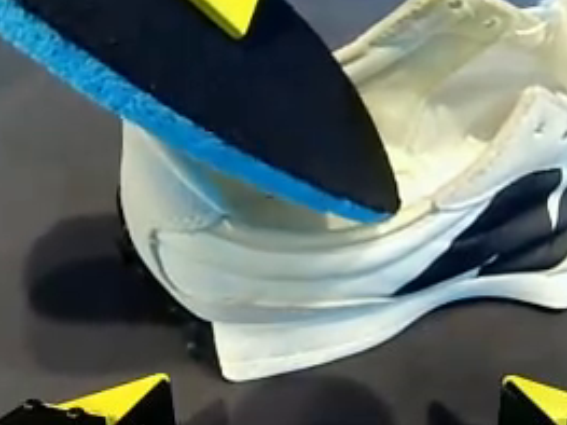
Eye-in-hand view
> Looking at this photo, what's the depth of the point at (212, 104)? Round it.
The camera is 7 cm from the point at (212, 104).
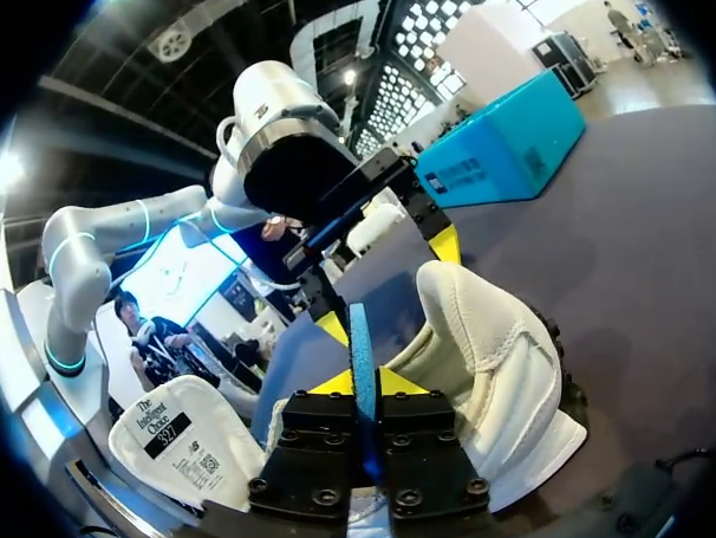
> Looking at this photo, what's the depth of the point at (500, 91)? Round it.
The camera is 373 cm from the point at (500, 91).
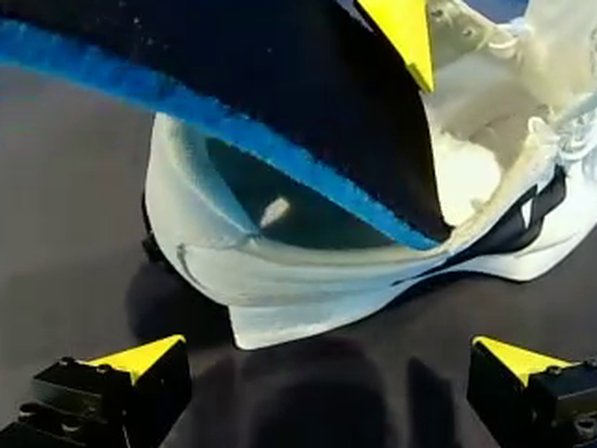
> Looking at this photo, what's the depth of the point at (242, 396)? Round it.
The camera is 17 cm from the point at (242, 396).
